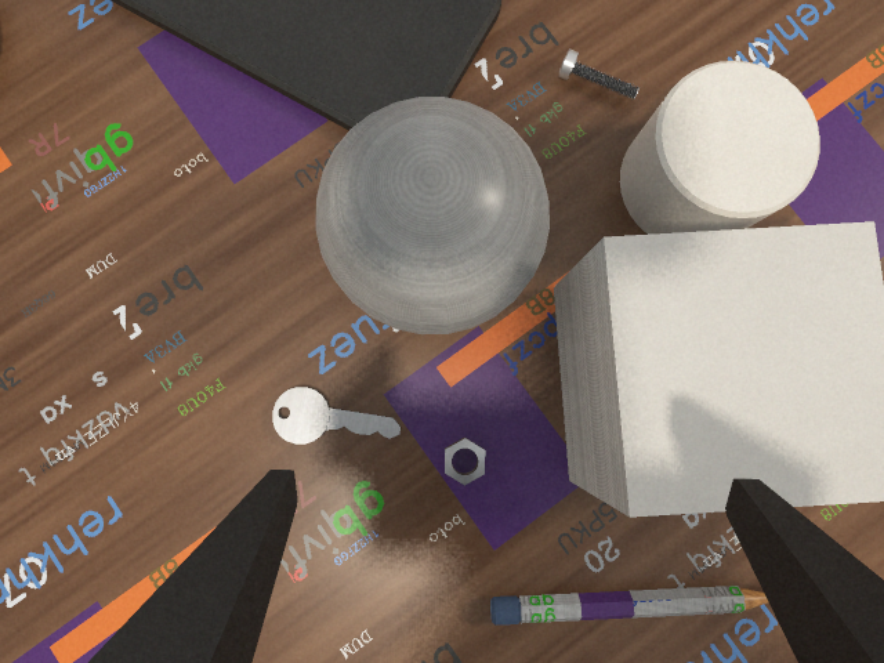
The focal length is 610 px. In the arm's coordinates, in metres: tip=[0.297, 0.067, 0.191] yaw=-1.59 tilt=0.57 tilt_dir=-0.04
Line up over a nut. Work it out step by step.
Nut: at (464, 475)
Where the gripper would land: (473, 443)
Gap right in the image ≈ -0.003 m
Gap up in the image ≈ -0.011 m
Image right, in the arm's axes = (cos(yaw), sin(yaw)) = (cos(-1.59), sin(-1.59)) = (-0.019, -1.000)
Image up, in the arm's axes = (-sin(yaw), cos(yaw)) = (1.000, -0.019)
Move = gap right · image right + gap up · image up = -0.003 · (-0.019, -1.000) + (-0.011) · (1.000, -0.019) = (-0.011, 0.003) m
Goal = tip + move = (0.297, 0.067) + (-0.011, 0.003) = (0.286, 0.070) m
Distance to move = √((-0.011)² + 0.003²) = 0.011 m
Lined up before moving (within 0.02 m)? 0.011 < 0.02, so yes
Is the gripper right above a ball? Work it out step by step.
Ball: at (433, 214)
Where the gripper would land: (473, 443)
Gap right in the image ≈ -0.013 m
Gap up in the image ≈ 0.057 m
Image right, in the arm's axes = (cos(yaw), sin(yaw)) = (cos(-1.59), sin(-1.59)) = (-0.019, -1.000)
Image up, in the arm's axes = (-sin(yaw), cos(yaw)) = (1.000, -0.019)
Move = gap right · image right + gap up · image up = -0.013 · (-0.019, -1.000) + 0.057 · (1.000, -0.019) = (0.057, 0.012) m
Goal = tip + move = (0.297, 0.067) + (0.057, 0.012) = (0.354, 0.079) m
Distance to move = √(0.057² + 0.012²) = 0.058 m
Lined up (within 0.02 m)? 0.058 ≥ 0.02, so no
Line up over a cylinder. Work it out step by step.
Cylinder: at (720, 151)
Where the gripper would land: (473, 443)
Gap right in the image ≈ 0.068 m
Gap up in the image ≈ 0.085 m
Image right, in the arm's axes = (cos(yaw), sin(yaw)) = (cos(-1.59), sin(-1.59)) = (-0.019, -1.000)
Image up, in the arm's axes = (-sin(yaw), cos(yaw)) = (1.000, -0.019)
Move = gap right · image right + gap up · image up = 0.068 · (-0.019, -1.000) + 0.085 · (1.000, -0.019) = (0.084, -0.070) m
Goal = tip + move = (0.297, 0.067) + (0.084, -0.070) = (0.381, -0.003) m
Distance to move = √(0.084² + (-0.070)²) = 0.109 m
Lined up before moving (within 0.02 m)? 0.109 ≥ 0.02, so no
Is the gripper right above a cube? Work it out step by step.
Cube: at (725, 366)
Where the gripper would land: (473, 443)
Gap right in the image ≈ 0.055 m
Gap up in the image ≈ 0.022 m
Image right, in the arm's axes = (cos(yaw), sin(yaw)) = (cos(-1.59), sin(-1.59)) = (-0.019, -1.000)
Image up, in the arm's axes = (-sin(yaw), cos(yaw)) = (1.000, -0.019)
Move = gap right · image right + gap up · image up = 0.055 · (-0.019, -1.000) + 0.022 · (1.000, -0.019) = (0.021, -0.055) m
Goal = tip + move = (0.297, 0.067) + (0.021, -0.055) = (0.318, 0.012) m
Distance to move = √(0.021² + (-0.055)²) = 0.059 m
Lined up (within 0.02 m)? 0.059 ≥ 0.02, so no
